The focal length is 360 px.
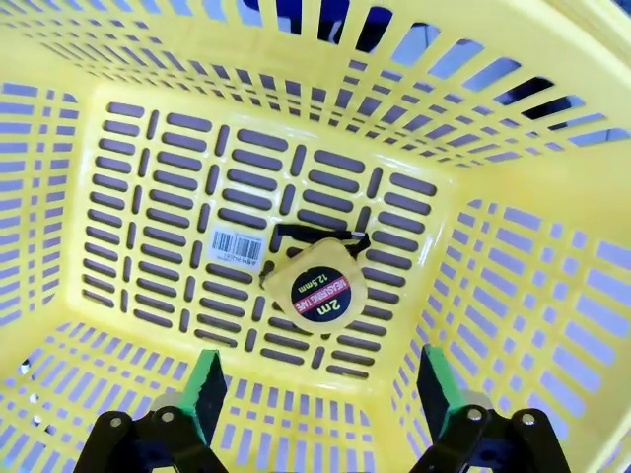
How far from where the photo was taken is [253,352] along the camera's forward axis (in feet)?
0.88

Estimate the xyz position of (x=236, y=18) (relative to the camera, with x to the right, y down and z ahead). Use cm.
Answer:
(-2.5, -7.1, 9.4)

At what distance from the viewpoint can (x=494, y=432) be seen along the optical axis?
0.08m

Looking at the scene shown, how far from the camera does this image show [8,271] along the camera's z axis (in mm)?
178

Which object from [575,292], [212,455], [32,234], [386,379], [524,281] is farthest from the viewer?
[386,379]

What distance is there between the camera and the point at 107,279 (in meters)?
0.25

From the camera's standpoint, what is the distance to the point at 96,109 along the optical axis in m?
0.22

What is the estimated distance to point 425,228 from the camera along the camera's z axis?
0.809ft

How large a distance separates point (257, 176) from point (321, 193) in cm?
4.5

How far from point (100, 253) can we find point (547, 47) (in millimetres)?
297

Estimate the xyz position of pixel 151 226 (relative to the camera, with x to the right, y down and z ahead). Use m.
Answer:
(-0.120, -0.014, 0.243)

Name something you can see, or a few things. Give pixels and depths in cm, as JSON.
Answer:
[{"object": "round tape measure", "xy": [313, 287], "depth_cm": 23.1}]

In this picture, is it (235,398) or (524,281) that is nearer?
(524,281)

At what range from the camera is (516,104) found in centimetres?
9.8

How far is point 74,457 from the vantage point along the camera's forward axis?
0.14 metres

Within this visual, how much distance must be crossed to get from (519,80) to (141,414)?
25.6 cm

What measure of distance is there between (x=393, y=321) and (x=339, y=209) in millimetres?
95

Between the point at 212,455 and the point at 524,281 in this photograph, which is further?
the point at 524,281
